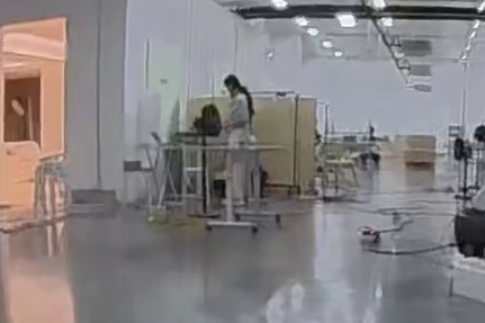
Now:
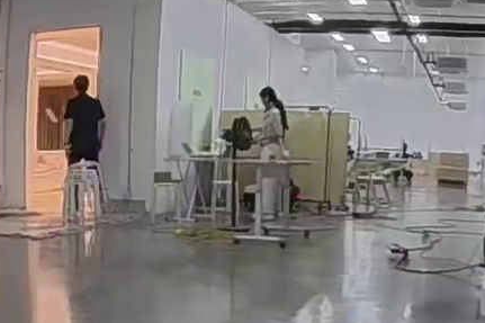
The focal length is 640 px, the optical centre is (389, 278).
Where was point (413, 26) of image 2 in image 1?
[378, 10]
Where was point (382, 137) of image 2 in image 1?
[348, 121]
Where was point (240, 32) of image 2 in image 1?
[205, 19]
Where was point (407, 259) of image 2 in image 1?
[378, 241]
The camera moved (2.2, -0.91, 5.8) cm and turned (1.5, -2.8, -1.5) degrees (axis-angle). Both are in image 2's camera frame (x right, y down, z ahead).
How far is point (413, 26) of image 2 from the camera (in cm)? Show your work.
In image 1: (378, 10)
Lens distortion: too large to triangulate
Depth ≈ 704.1 cm
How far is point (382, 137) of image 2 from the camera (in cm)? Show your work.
In image 1: (348, 121)
Lens distortion: small
Without the rotation = (348, 121) rotated by (-1.5, 2.8, 1.5) degrees = (383, 138)
Disparity in x = 383 - 382 = 1 px, too small to triangulate
Depth ≈ 722.8 cm
